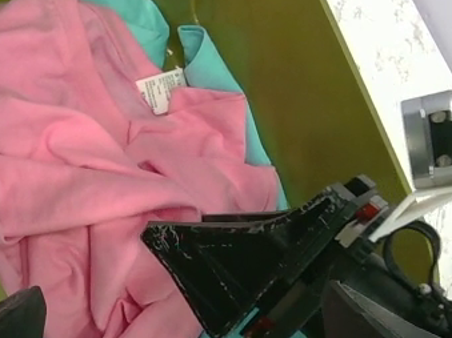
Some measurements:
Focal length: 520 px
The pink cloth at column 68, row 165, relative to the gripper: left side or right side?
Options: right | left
left
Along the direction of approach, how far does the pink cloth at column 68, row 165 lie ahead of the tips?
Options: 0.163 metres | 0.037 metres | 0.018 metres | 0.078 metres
0.163 metres
